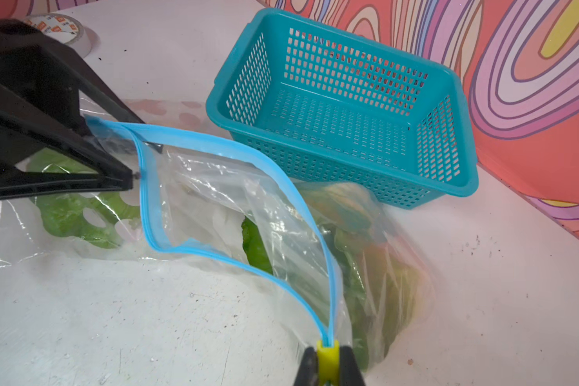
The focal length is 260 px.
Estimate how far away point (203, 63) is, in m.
0.49
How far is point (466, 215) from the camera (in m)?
0.46
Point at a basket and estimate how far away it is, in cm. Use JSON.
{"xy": [352, 110], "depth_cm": 52.1}
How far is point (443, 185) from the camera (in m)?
0.33
